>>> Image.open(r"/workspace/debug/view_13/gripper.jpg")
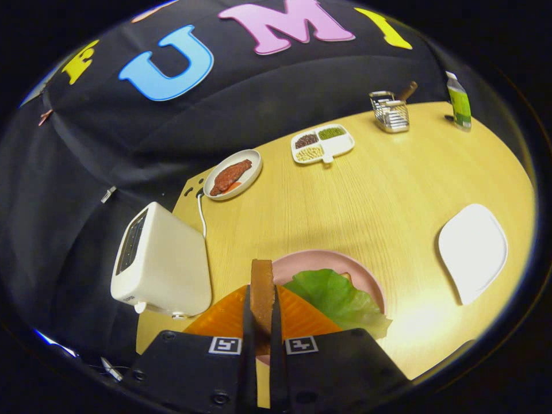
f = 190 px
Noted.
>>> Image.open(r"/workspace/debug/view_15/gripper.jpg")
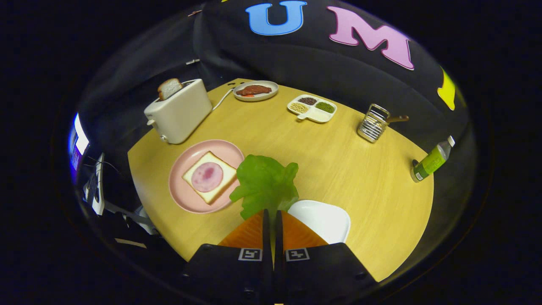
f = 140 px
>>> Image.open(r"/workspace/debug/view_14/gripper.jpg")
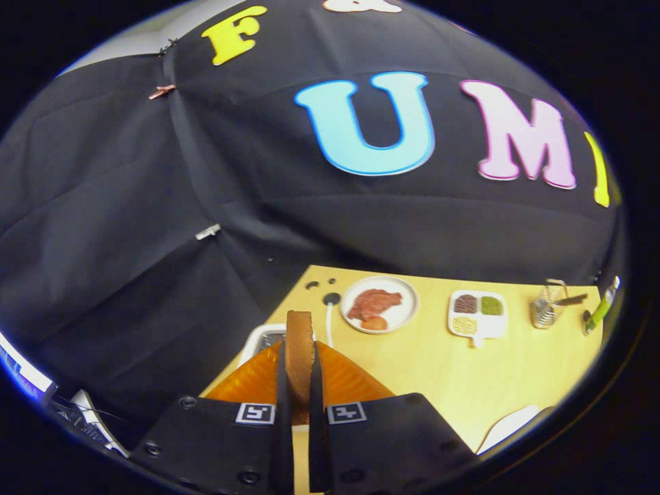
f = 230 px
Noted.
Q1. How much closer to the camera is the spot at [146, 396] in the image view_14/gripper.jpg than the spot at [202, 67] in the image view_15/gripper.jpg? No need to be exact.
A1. 27 centimetres

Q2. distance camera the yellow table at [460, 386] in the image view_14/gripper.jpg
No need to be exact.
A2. 31 centimetres

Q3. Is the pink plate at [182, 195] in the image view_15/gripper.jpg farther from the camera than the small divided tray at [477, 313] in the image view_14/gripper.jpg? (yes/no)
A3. No

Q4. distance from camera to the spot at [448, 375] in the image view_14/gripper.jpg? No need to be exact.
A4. 35 centimetres

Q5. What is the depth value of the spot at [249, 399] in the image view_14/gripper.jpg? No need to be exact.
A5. 7 centimetres

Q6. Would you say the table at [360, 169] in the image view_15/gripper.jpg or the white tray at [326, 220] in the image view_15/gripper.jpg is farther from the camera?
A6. The table

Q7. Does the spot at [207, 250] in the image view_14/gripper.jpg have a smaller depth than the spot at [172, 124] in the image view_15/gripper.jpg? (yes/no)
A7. No

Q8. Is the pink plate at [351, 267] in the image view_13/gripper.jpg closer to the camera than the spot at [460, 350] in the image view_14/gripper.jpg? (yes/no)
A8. Yes

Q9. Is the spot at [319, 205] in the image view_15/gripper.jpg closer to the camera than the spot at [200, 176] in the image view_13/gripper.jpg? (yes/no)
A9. Yes

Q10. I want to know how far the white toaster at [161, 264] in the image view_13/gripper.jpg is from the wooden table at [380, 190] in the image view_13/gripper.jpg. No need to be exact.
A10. 39 centimetres

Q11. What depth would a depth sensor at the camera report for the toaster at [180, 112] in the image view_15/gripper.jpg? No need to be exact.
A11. 32 centimetres

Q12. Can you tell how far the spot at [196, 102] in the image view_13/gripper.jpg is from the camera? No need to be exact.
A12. 49 centimetres

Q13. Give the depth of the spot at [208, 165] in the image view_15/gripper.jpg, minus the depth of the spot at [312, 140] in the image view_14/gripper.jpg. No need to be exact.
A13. -26 centimetres

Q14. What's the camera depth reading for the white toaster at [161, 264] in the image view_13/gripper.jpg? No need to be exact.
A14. 23 centimetres

